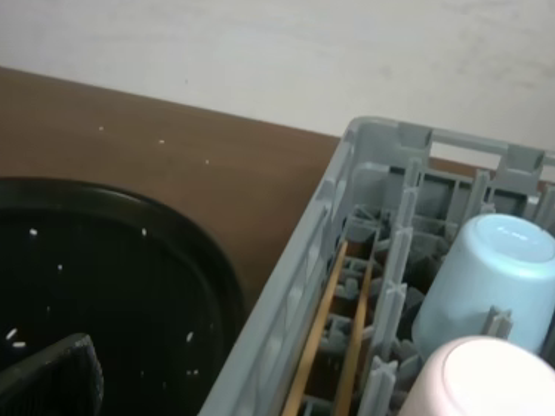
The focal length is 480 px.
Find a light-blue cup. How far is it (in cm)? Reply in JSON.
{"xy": [502, 270], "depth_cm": 24.2}
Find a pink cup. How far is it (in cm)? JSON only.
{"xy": [486, 403], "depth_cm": 16.8}
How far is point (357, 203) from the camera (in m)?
0.449
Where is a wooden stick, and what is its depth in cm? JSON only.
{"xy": [292, 403], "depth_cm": 25.7}
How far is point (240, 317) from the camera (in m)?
0.313
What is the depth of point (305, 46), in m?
0.596
